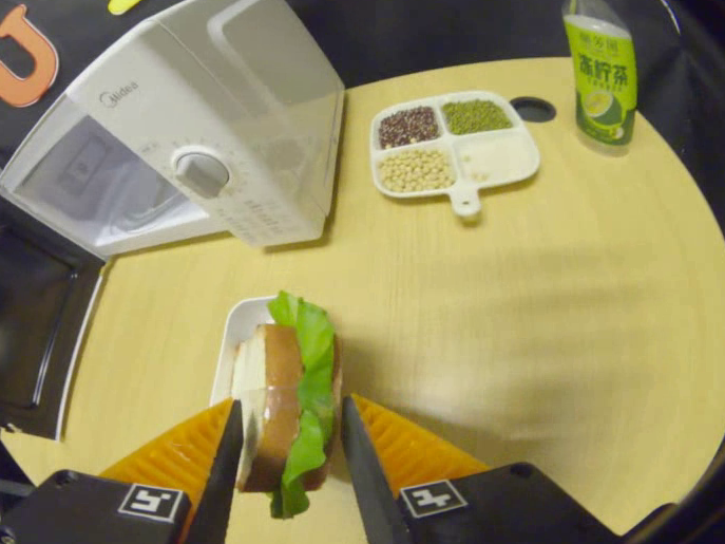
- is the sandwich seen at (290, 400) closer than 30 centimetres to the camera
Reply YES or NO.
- YES.
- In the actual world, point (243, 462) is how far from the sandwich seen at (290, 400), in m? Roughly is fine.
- About 0.04 metres apart.
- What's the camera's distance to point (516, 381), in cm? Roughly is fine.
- Point (516, 381) sits about 20 centimetres away.
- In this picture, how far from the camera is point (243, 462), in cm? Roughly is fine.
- The depth is 11 centimetres.
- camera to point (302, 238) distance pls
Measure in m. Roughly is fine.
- Close to 0.28 metres.
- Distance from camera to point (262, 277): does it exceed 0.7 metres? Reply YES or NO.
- NO.
